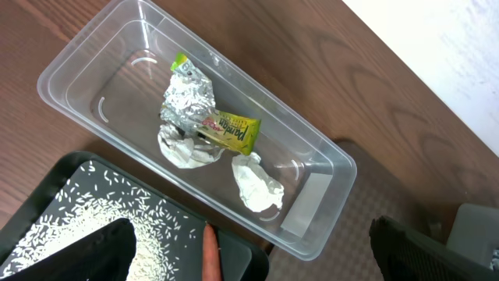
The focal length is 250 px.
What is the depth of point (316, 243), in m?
0.287
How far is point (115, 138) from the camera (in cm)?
23.1
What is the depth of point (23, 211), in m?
0.264
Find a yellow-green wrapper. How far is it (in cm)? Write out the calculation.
Position in the image: (231, 129)
Opposite edges: (204, 120), (256, 138)
Size in the image = sqrt((256 - 204)^2 + (138 - 120)^2) = 55 px
Real size: about 6.9 cm
Distance from the camera = focal length * real size / size in the image = 250 * 6.9 / 55 = 31.4 cm
